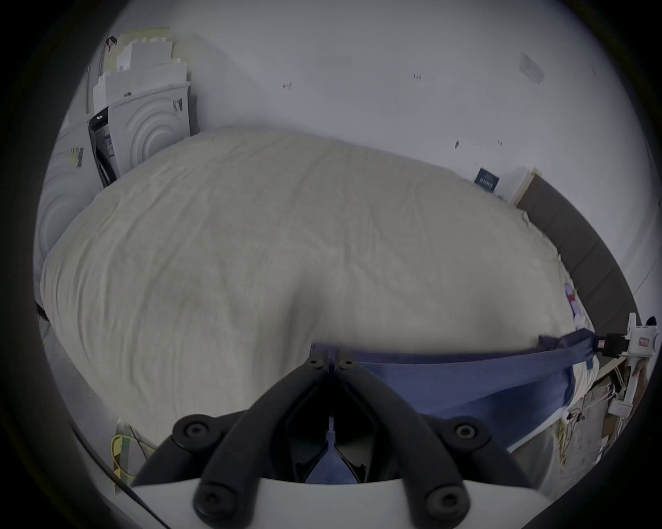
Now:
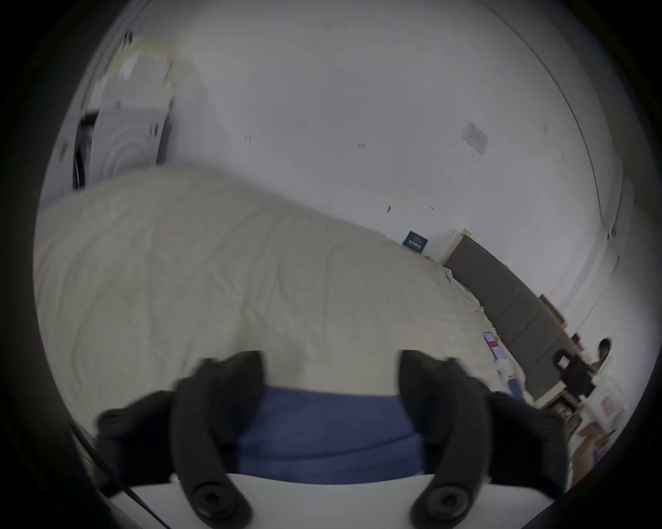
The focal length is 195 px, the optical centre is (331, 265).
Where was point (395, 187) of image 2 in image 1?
[460, 120]
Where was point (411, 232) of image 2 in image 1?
[481, 170]
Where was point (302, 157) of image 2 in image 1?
[354, 96]
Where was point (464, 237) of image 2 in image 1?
[535, 176]
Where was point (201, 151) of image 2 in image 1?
[238, 113]
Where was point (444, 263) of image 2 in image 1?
[517, 205]
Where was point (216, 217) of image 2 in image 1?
[279, 167]
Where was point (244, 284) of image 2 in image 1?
[340, 234]
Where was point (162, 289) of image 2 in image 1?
[237, 256]
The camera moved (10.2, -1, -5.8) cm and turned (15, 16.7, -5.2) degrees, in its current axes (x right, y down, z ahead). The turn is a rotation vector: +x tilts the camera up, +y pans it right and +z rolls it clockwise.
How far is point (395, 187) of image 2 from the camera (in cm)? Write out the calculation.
In image 1: (460, 120)
Lens distortion: too large to triangulate
Estimated depth ≈ 111.9 cm
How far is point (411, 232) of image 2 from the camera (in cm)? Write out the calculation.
In image 1: (481, 170)
Lens distortion: too large to triangulate
Estimated depth ≈ 127.8 cm
